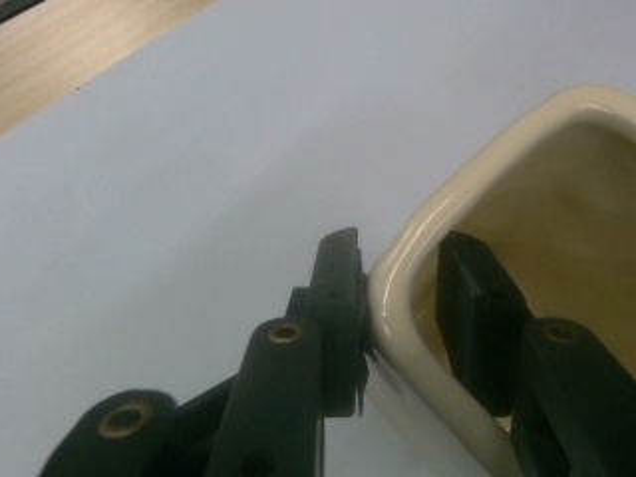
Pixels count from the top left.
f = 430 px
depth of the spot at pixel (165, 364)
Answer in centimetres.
19.9 centimetres
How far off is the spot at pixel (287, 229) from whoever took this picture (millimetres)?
224 millimetres
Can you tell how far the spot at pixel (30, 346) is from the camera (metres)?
0.203 metres
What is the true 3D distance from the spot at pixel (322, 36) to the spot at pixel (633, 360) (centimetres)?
24.5 centimetres
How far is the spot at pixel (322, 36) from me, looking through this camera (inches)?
10.9 inches
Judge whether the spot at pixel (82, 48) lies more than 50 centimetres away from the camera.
no
